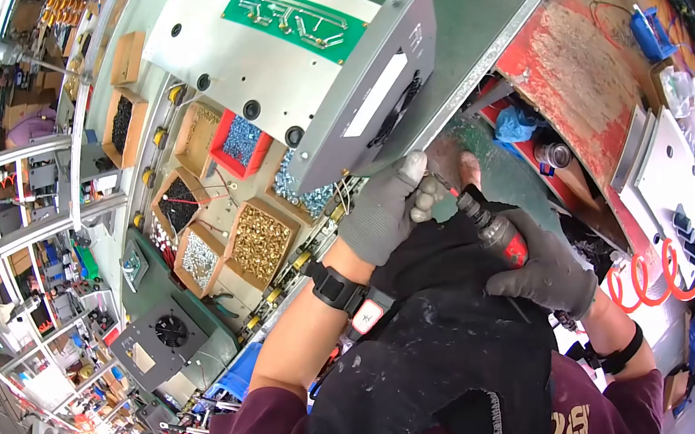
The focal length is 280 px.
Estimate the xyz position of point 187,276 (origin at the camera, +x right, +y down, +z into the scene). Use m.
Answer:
(-0.548, 0.202, 0.814)

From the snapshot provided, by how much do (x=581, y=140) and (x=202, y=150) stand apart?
0.914 meters

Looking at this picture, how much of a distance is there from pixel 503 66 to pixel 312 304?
0.484 m

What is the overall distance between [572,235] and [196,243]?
140.1 cm

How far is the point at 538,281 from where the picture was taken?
219 millimetres

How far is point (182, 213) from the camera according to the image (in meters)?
0.754

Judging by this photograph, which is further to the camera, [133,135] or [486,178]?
[486,178]

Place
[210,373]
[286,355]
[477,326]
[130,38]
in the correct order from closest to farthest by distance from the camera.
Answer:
[477,326] < [286,355] < [130,38] < [210,373]

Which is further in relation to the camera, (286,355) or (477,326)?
(286,355)

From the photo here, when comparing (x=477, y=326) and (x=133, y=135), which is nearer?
(x=477, y=326)

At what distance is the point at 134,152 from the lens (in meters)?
0.659

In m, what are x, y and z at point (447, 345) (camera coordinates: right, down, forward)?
(0.088, 0.111, 0.209)

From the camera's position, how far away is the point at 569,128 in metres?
0.368

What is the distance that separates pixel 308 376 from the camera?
285 millimetres

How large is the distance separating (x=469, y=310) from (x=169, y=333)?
877 mm

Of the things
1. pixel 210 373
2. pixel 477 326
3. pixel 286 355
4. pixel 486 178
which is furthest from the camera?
pixel 486 178

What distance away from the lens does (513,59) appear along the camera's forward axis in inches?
14.20

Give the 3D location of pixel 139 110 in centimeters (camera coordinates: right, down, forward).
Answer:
(-59.2, -31.2, 57.8)

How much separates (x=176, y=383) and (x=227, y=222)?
1285 millimetres

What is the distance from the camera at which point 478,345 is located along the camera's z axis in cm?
20.2

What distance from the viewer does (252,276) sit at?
718mm

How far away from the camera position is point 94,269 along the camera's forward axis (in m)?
0.993

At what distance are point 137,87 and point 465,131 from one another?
1.293 meters
